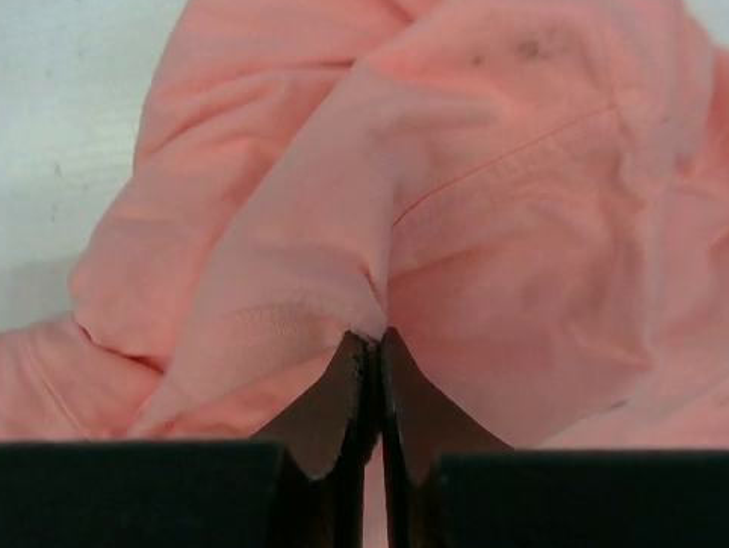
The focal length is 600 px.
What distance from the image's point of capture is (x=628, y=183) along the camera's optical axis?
0.159m

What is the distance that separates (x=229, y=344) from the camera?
14.8 centimetres

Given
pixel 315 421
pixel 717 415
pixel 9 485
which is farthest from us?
pixel 717 415

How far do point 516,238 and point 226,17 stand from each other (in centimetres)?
11.0

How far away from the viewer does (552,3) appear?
0.493ft

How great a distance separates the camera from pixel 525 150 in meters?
0.164

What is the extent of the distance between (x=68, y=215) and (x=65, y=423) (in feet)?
0.279

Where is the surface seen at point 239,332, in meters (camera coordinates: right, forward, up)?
(-0.030, 0.146, -0.014)

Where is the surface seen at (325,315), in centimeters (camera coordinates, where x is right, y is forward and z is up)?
(-0.9, 14.1, -1.0)

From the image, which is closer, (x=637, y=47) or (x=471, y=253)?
(x=637, y=47)

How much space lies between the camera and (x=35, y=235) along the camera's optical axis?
0.229 meters

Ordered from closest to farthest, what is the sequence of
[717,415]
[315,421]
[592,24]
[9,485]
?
1. [9,485]
2. [315,421]
3. [592,24]
4. [717,415]

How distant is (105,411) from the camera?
0.584ft

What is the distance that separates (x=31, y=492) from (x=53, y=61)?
8.77 inches

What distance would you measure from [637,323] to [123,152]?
0.183 meters

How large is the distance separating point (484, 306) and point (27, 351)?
0.137 meters

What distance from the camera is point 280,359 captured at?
0.146m

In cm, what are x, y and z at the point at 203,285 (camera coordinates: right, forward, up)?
(-4.2, 15.8, -0.3)

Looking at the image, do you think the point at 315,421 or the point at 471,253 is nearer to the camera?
the point at 315,421

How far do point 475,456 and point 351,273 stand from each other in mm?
112

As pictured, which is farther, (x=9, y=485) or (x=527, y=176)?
(x=527, y=176)

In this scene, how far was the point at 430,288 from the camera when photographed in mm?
176

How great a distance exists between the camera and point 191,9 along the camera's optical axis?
18.2cm
